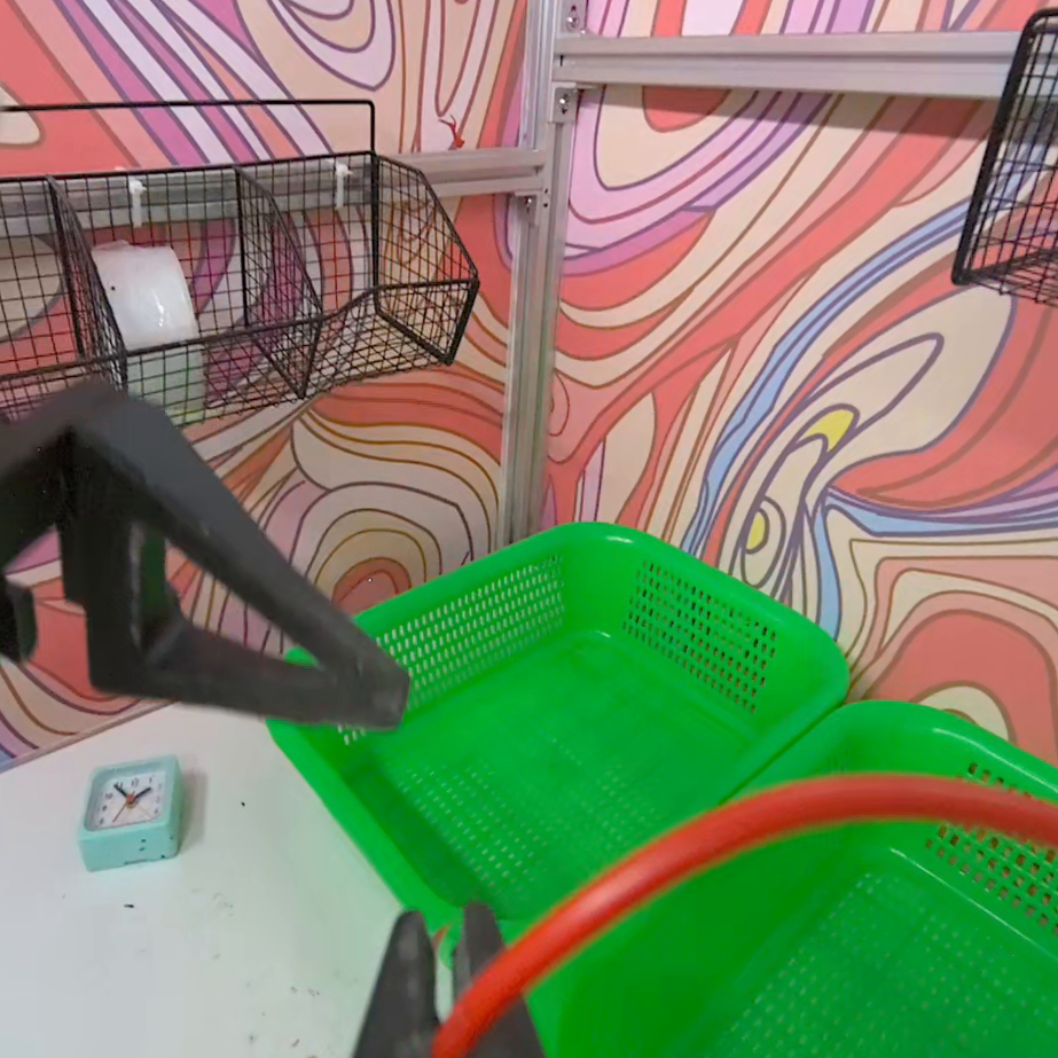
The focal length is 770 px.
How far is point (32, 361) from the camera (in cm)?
55.4
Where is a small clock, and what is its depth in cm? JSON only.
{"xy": [133, 812], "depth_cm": 52.0}
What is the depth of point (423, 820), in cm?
54.0
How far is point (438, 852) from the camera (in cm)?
51.9
